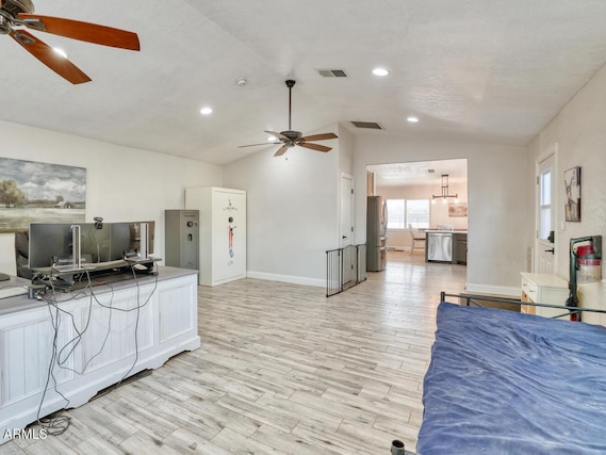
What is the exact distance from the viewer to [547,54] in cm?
231

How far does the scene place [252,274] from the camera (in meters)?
7.35

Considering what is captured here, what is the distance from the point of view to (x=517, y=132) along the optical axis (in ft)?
15.1

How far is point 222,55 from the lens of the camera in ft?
11.5

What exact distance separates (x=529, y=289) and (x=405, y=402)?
2.07 metres

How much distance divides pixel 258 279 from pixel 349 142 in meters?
3.71

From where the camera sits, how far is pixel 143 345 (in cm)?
289

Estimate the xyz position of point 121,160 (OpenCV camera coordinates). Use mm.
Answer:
(-3206, -1192, 5636)

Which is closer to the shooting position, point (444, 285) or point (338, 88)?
point (338, 88)

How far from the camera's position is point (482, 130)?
4767 mm

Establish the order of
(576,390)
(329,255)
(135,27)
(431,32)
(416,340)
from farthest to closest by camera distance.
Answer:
(329,255) → (416,340) → (135,27) → (431,32) → (576,390)

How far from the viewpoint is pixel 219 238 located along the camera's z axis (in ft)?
21.8

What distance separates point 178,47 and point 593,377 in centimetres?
408

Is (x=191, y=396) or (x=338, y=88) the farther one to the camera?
(x=338, y=88)

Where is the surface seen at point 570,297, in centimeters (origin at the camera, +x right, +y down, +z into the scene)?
(243, 64, 278)

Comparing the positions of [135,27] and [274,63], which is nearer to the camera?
[135,27]

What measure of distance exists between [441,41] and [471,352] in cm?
225

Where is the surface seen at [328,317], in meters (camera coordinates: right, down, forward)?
(0.37, 1.27, 4.44)

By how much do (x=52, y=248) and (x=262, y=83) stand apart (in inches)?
125

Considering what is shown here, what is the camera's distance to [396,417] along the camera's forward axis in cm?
220

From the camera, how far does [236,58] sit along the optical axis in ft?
11.8

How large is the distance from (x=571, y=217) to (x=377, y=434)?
2.87 meters

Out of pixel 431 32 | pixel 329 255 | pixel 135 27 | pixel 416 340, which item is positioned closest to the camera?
pixel 431 32
